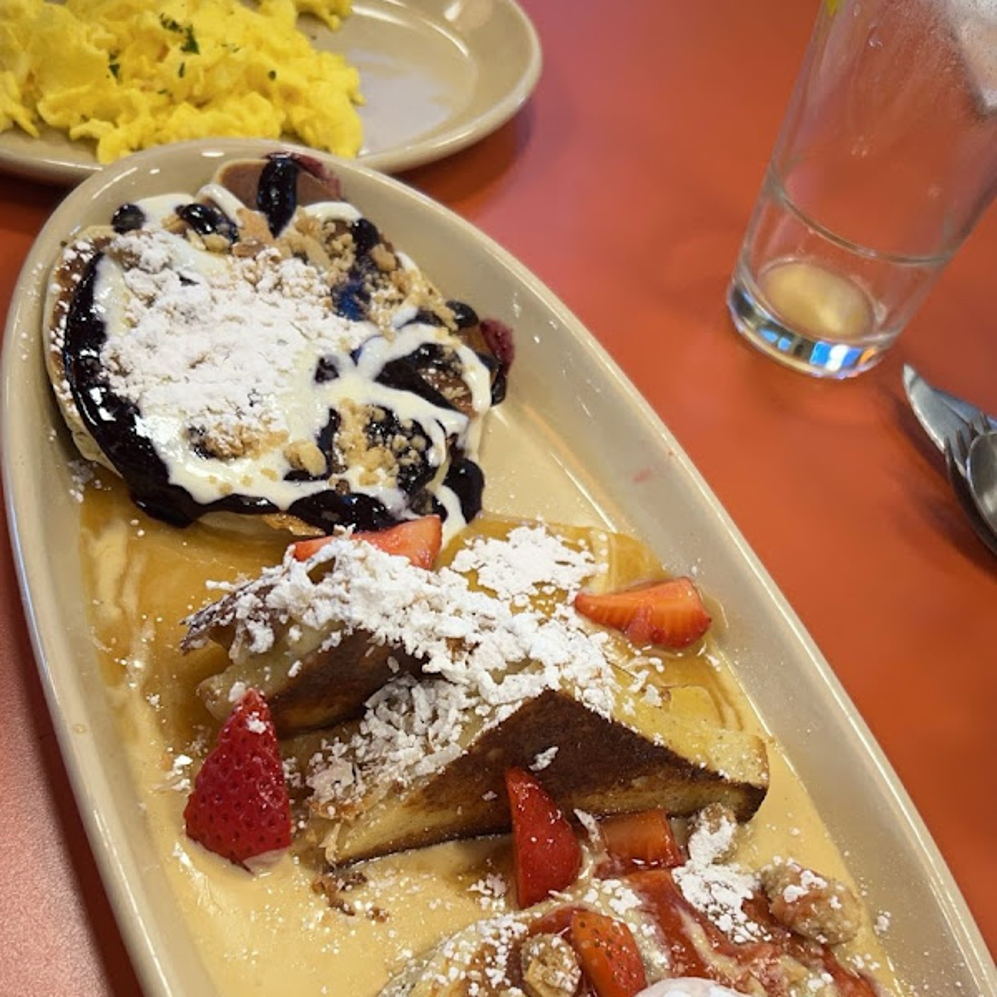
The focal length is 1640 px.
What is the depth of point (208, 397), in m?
0.467
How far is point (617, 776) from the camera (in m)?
0.427
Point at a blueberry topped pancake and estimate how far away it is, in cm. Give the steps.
Position in the image: (270, 358)
Endpoints: (50, 284), (479, 431)
Apparent size = √((479 − 50)² + (431 − 284)²) = 453 px
Physical size ≈ 13.5 cm
Depth = focal length × physical size / apparent size = 1640 × 13.5 / 453 = 48.9 cm
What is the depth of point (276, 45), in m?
0.611
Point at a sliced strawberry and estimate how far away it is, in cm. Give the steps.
Position in the image: (241, 788)
Endpoints: (233, 861), (253, 690)
Apparent size = √((253 − 233)² + (861 − 690)²) = 172 px
Physical size ≈ 4.2 cm
Depth = focal length × physical size / apparent size = 1640 × 4.2 / 172 = 40.0 cm
